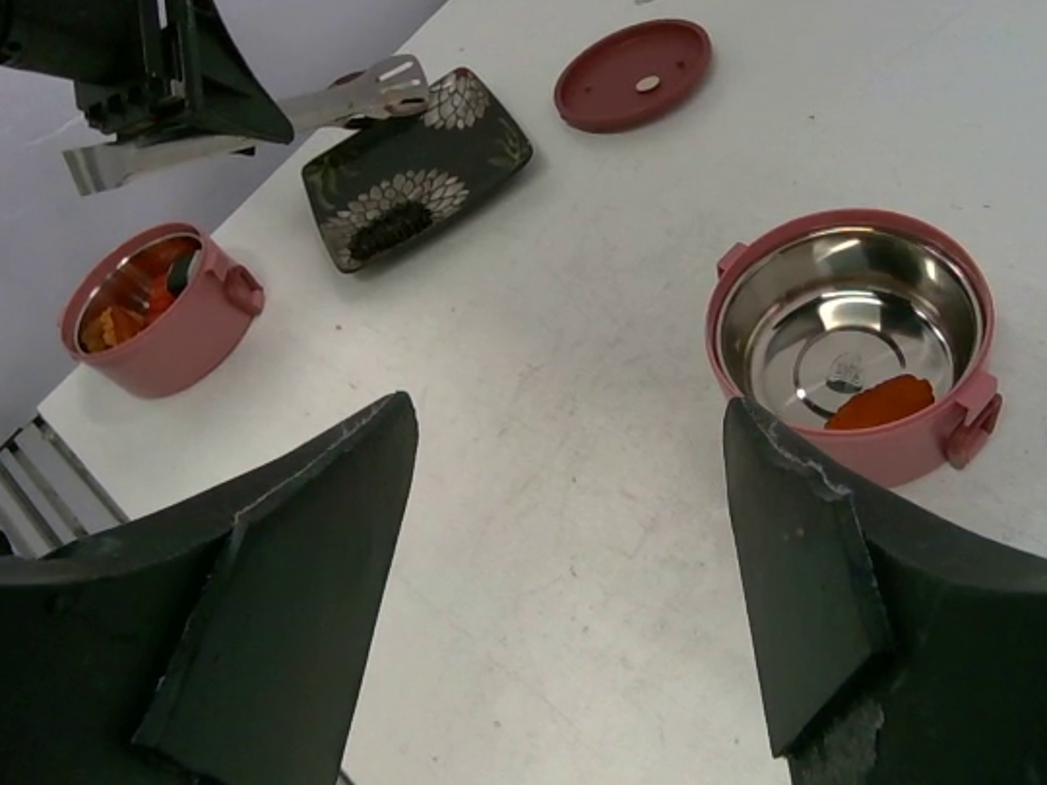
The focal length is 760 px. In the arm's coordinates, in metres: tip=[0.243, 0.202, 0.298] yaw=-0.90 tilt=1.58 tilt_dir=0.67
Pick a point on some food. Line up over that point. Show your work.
Food: at (902, 396)
Where the gripper would land: (782, 728)
Error right in the image ≈ 0.089 m
Error up in the image ≈ 0.153 m
Image right, in the arm's axes = (cos(yaw), sin(yaw)) = (cos(-0.90), sin(-0.90)) = (0.622, -0.783)
Image up, in the arm's axes = (-sin(yaw), cos(yaw)) = (0.783, 0.622)
Move = error right × image right + error up × image up = 0.089 × (0.622, -0.783) + 0.153 × (0.783, 0.622) = (0.175, 0.025) m
Target = tip + move = (0.243, 0.202) + (0.175, 0.025) = (0.418, 0.227) m
Distance to move = √(0.175² + 0.025²) = 0.177 m
Already lined up (within 0.02 m)? 0.177 ≥ 0.02, so no
